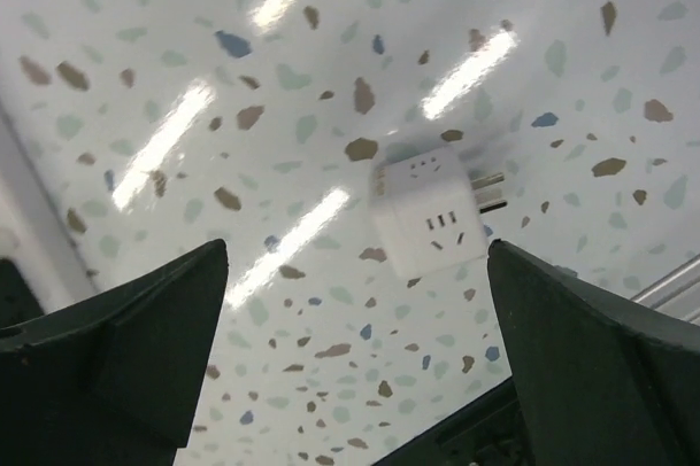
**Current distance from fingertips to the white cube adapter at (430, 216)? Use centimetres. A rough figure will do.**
11

